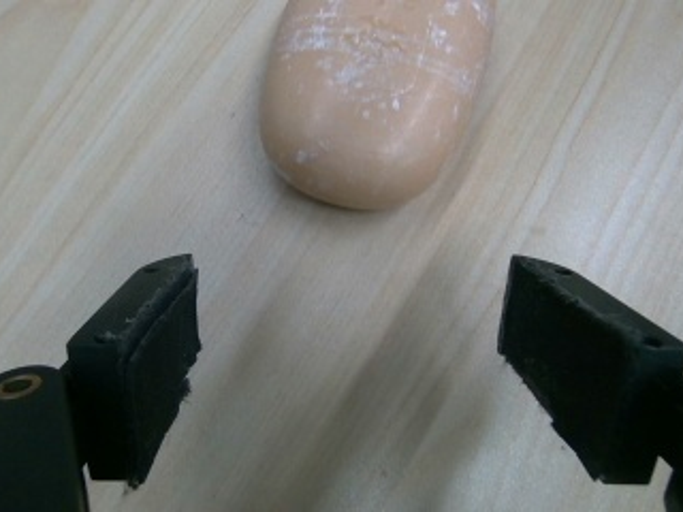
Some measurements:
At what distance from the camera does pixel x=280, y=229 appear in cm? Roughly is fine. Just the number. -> 14
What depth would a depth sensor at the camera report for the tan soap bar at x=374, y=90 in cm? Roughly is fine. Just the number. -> 12
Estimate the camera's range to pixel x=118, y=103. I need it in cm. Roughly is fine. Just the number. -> 14
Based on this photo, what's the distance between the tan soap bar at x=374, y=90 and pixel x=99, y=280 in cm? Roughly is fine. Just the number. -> 9
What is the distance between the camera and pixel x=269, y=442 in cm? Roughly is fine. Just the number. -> 12
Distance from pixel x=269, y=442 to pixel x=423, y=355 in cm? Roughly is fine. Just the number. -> 5
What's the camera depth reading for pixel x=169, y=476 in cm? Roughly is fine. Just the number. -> 12
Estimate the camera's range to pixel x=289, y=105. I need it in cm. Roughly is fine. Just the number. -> 12
